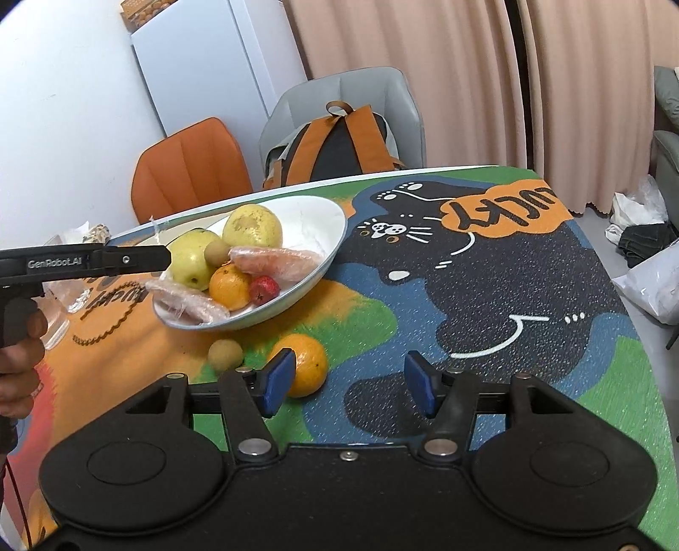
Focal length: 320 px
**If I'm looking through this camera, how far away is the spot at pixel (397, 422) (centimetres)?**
16.7

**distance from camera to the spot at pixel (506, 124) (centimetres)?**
122.0

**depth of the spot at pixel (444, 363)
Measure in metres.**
0.189

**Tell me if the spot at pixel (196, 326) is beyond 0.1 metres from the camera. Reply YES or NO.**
YES

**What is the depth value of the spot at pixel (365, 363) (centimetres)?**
20.6

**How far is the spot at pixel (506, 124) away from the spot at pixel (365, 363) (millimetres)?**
1472

